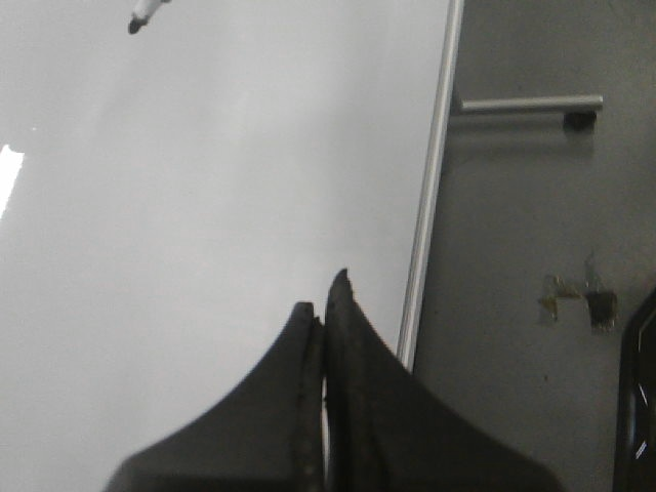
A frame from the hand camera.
the metal bar at (528, 103) depth value (inches): 41.9
farther from lens, the spot at (627, 189) or the spot at (291, 349): spot at (627, 189)
the spot at (162, 132) distance from lens (inches): 13.8
the spot at (574, 361) z-depth (inches): 37.3
depth offset the spot at (476, 154) relative to the spot at (62, 304) (inches): 33.5
the dark grey table at (533, 257) observed depth (inches): 40.9
